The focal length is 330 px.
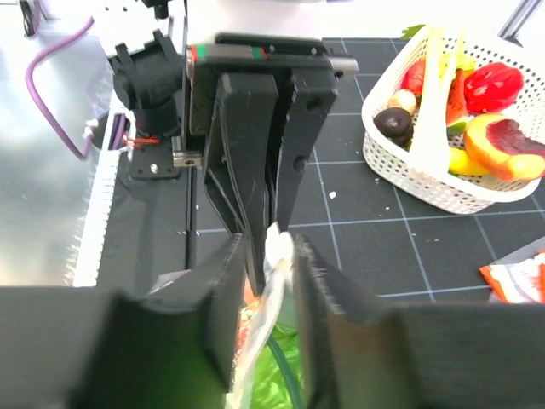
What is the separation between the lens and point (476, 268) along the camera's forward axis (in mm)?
433

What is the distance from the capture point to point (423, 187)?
445mm

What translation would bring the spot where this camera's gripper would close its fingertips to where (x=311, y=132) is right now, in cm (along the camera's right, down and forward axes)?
(2.0, -5.1, 0.6)

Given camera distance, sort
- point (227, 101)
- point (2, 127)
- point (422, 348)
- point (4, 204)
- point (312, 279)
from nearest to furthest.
point (422, 348), point (312, 279), point (227, 101), point (4, 204), point (2, 127)

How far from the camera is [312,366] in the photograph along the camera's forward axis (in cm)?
7.2

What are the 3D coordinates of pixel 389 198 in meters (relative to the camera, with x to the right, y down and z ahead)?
(0.168, -0.009, 0.483)

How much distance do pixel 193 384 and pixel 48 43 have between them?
2.457 ft

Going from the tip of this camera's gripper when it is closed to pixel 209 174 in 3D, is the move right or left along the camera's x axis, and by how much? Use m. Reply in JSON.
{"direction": "left", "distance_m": 0.034}

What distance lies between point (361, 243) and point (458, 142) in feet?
0.844

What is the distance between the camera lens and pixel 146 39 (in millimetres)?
385

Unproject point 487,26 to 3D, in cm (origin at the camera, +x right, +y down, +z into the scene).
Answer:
(48.4, -40.1, 74.7)

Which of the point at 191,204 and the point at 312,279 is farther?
the point at 191,204

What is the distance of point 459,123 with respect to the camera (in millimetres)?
476

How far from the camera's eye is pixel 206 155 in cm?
18.7

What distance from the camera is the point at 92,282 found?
387 millimetres

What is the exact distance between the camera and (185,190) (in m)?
0.460

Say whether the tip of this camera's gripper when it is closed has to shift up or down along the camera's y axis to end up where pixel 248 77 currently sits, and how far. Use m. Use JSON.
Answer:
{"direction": "up", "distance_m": 0.068}

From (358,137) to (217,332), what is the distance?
1.655 ft

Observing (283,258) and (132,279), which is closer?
(283,258)

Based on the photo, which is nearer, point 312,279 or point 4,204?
point 312,279

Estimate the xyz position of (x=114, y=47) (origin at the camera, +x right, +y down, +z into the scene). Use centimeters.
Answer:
(-18.0, -17.7, 37.4)

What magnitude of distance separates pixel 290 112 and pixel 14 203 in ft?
1.490

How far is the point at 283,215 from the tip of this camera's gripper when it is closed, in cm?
3.0

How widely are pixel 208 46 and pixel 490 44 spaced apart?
627 mm

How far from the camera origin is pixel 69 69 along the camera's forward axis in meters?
0.573

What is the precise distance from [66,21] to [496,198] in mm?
794

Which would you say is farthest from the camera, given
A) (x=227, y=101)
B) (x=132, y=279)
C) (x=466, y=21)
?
(x=466, y=21)
